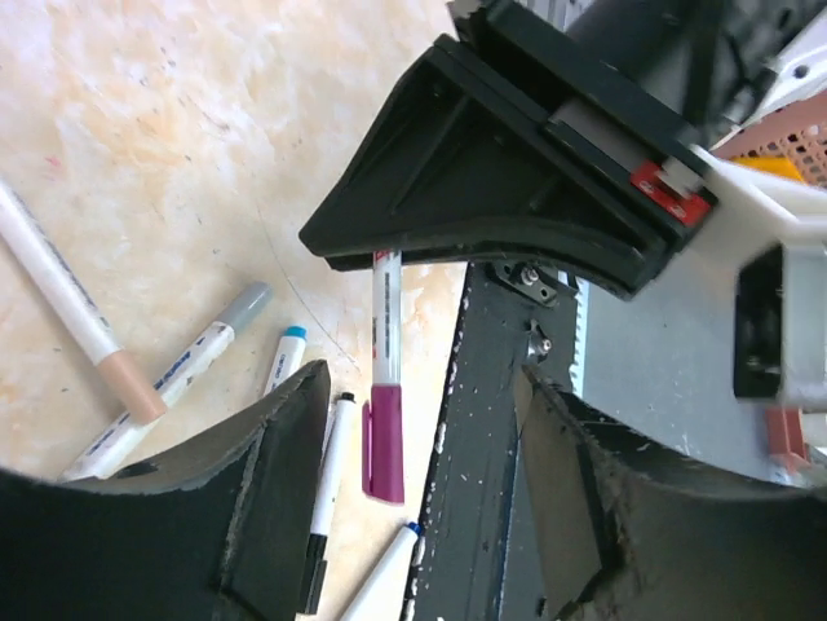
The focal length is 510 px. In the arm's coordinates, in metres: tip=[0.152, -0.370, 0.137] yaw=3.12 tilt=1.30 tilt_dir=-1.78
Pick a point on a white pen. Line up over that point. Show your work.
White pen: pixel (21, 229)
Going straight down, the gripper lands at: (368, 396)
Error right in the image ≈ -0.118 m
Error up in the image ≈ 0.064 m
Image right, in the arm's axes = (cos(yaw), sin(yaw)) = (cos(3.12), sin(3.12)) = (-1.000, 0.022)
Image up, in the arm's axes = (-sin(yaw), cos(yaw)) = (-0.022, -1.000)
Move = error right · image right + error up · image up = -0.118 · (-1.000, 0.022) + 0.064 · (-0.022, -1.000) = (0.117, -0.067) m
Goal = tip + move = (0.152, -0.370) + (0.117, -0.067) = (0.269, -0.437) m
Length of the move = √(0.117² + (-0.067)²) = 0.135 m
Already lined up (within 0.02 m)? 0.135 ≥ 0.02, so no
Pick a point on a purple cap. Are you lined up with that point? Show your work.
Purple cap: pixel (383, 475)
Going straight down, the gripper lands at: (368, 396)
Error right in the image ≈ 0.008 m
Error up in the image ≈ -0.026 m
Image right, in the arm's axes = (cos(yaw), sin(yaw)) = (cos(3.12), sin(3.12)) = (-1.000, 0.022)
Image up, in the arm's axes = (-sin(yaw), cos(yaw)) = (-0.022, -1.000)
Move = error right · image right + error up · image up = 0.008 · (-1.000, 0.022) + (-0.026) · (-0.022, -1.000) = (-0.007, 0.026) m
Goal = tip + move = (0.152, -0.370) + (-0.007, 0.026) = (0.145, -0.344) m
Length of the move = √((-0.007)² + 0.026²) = 0.027 m
Lined up (within 0.02 m)? 0.027 ≥ 0.02, so no
